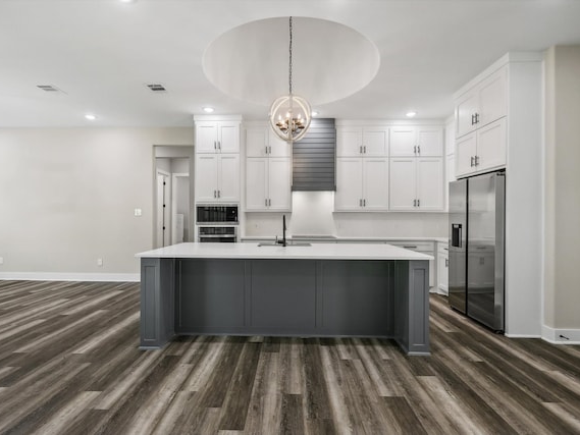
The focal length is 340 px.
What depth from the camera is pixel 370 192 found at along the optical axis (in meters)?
5.75

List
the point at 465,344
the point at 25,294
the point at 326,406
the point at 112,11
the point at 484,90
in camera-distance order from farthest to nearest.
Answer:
1. the point at 25,294
2. the point at 484,90
3. the point at 465,344
4. the point at 112,11
5. the point at 326,406

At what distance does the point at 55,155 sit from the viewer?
625 cm

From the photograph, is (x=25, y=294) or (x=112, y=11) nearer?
(x=112, y=11)

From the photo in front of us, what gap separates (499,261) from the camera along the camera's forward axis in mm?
3578

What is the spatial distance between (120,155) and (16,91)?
77.5 inches

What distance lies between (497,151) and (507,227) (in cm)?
81

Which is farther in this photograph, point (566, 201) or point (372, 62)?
point (372, 62)

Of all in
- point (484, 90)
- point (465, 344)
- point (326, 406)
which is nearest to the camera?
point (326, 406)

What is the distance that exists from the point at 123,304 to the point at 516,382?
4445 mm

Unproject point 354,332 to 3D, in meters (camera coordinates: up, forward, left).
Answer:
(-1.14, 3.41, -0.63)

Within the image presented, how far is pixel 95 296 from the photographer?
5.00m

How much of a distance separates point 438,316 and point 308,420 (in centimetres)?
283

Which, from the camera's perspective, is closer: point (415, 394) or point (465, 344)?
point (415, 394)

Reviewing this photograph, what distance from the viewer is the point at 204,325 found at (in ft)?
11.2

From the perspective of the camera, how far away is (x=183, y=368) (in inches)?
105

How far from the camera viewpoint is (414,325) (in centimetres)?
299

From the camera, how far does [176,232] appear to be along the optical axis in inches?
337

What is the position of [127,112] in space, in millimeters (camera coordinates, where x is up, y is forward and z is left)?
(1673, 5373, 2585)

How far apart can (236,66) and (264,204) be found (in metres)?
2.14

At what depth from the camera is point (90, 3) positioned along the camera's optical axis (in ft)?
8.52

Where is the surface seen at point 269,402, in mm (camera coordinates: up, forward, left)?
(-1186, 2183, 132)

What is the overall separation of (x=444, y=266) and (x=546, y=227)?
75.5 inches
